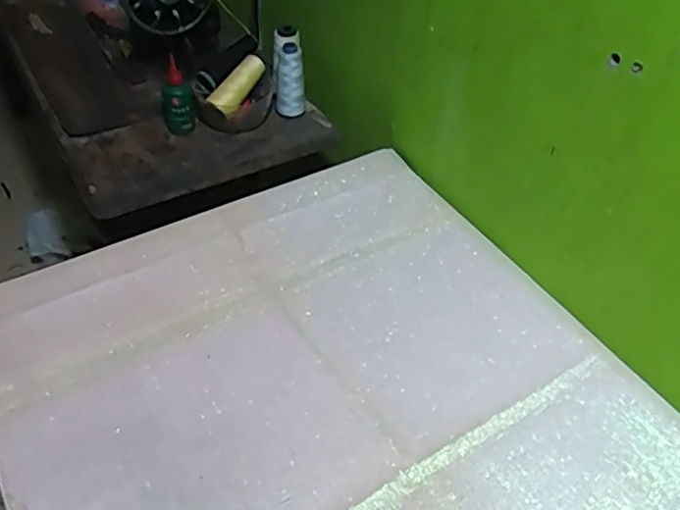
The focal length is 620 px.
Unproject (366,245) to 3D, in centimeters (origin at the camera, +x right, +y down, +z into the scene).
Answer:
(3.4, -1.2, 80.1)

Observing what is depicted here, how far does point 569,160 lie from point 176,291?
464 mm

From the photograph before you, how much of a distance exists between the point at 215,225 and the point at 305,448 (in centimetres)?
33.3

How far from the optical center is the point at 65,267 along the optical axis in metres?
0.746

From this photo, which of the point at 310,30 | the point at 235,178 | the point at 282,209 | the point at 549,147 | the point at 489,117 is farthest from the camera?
the point at 310,30

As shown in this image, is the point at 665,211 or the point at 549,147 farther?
the point at 549,147

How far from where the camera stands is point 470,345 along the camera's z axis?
70.0 centimetres

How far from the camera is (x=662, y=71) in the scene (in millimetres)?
541

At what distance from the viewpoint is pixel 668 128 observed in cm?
55.9

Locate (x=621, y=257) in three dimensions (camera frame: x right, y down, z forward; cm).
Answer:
(29.2, 0.3, 64.4)

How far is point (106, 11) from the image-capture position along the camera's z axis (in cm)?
125.0

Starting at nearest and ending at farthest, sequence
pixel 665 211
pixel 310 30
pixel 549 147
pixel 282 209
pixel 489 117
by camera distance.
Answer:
1. pixel 665 211
2. pixel 549 147
3. pixel 489 117
4. pixel 282 209
5. pixel 310 30

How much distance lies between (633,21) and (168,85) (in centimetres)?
62.1

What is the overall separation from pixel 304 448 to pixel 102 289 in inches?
12.28

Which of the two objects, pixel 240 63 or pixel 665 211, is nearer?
pixel 665 211

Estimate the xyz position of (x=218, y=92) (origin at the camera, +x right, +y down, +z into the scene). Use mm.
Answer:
(-186, -248, 949)

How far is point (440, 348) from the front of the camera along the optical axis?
0.699m

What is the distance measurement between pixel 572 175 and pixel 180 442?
490mm

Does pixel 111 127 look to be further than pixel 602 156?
Yes

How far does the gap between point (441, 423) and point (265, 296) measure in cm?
25.0

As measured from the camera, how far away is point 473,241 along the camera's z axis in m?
0.820

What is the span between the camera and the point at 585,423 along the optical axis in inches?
25.08

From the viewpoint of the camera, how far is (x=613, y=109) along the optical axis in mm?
599
